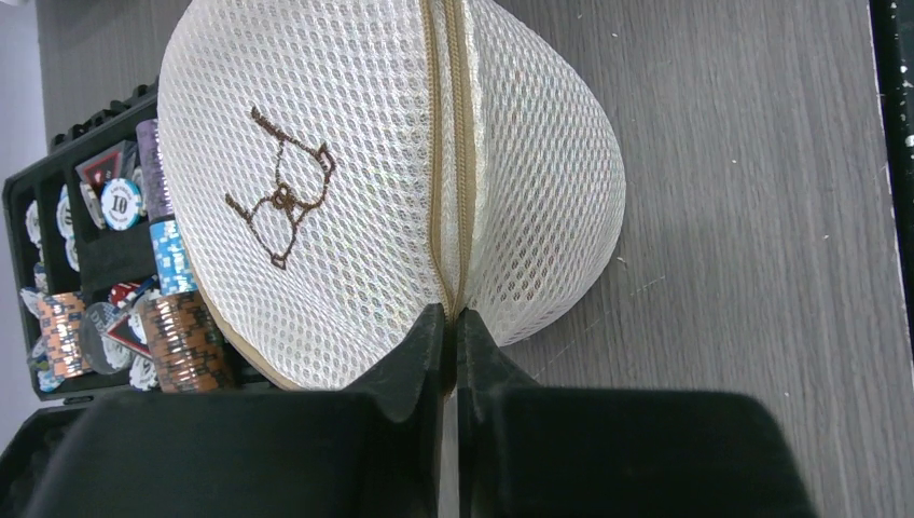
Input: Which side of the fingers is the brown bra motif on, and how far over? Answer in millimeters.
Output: 58 millimetres left
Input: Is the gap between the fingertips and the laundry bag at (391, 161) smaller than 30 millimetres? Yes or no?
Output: no
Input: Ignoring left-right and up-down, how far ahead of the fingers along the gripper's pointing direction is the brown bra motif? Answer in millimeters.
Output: about 38 millimetres
